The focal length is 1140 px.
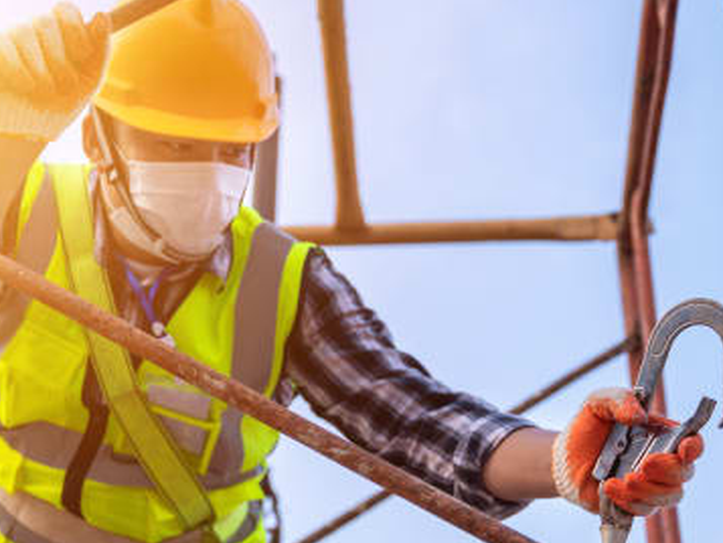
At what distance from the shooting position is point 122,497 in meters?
2.54

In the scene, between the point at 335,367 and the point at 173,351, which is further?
the point at 335,367

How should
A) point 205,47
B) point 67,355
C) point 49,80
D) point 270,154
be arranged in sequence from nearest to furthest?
1. point 49,80
2. point 67,355
3. point 205,47
4. point 270,154

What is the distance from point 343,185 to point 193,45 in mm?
1565

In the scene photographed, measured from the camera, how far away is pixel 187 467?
2518mm

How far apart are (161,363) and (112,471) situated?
0.95m

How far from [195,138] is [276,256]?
0.35 metres

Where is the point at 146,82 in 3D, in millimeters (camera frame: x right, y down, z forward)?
(-543, -480, 2949)

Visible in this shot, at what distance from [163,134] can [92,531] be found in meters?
0.98

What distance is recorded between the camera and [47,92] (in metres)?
2.21

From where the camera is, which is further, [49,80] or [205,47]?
[205,47]

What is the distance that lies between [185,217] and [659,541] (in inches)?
91.8

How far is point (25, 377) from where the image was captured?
101 inches

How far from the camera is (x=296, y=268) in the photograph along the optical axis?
2.88 meters

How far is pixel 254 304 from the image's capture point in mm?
2806

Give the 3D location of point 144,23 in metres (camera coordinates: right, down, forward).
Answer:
(-0.58, -0.66, 3.11)

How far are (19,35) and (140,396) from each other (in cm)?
79

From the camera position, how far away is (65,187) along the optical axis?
281 cm

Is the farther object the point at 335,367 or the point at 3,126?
the point at 335,367

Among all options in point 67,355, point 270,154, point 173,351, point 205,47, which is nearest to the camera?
point 173,351

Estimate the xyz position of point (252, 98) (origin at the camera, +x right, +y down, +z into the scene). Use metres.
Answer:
(-0.29, -0.46, 3.05)

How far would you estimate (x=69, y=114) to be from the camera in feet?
7.52

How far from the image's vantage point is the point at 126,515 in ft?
8.33
